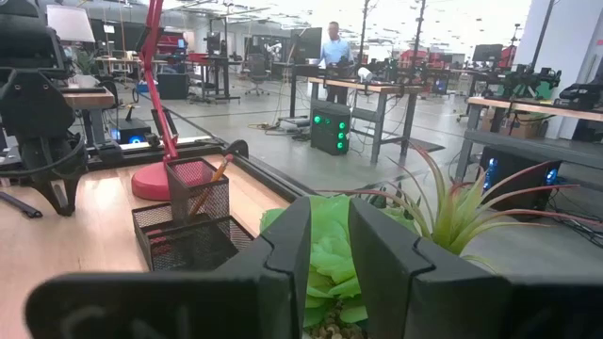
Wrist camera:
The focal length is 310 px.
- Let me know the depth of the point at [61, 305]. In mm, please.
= 34
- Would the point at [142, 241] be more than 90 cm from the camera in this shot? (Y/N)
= N
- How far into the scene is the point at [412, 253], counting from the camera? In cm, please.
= 6.6
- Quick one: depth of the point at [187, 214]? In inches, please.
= 15.5
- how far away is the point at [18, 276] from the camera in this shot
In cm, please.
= 34.3
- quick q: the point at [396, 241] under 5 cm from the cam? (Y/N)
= N
